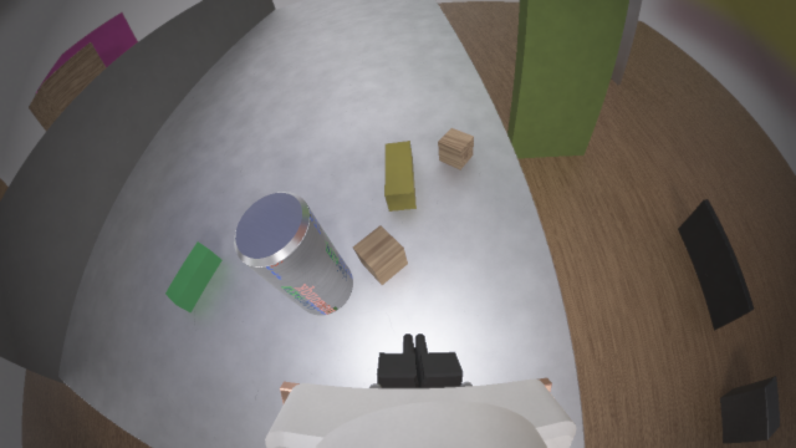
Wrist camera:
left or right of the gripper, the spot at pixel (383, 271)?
left
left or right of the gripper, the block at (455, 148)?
right
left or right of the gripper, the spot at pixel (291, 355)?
left
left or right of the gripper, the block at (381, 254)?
left
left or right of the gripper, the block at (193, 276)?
left
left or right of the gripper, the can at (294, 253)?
left
